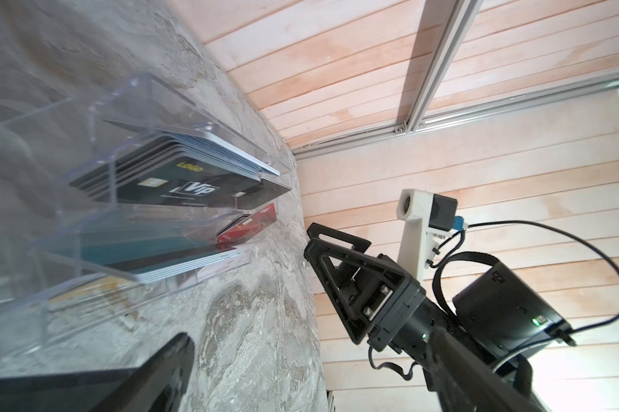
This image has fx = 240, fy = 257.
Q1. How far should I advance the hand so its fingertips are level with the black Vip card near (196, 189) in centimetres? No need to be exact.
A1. 8

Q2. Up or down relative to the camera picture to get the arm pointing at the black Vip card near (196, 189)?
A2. up

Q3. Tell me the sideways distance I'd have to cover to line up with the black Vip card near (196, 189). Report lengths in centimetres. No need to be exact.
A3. 7 to the left

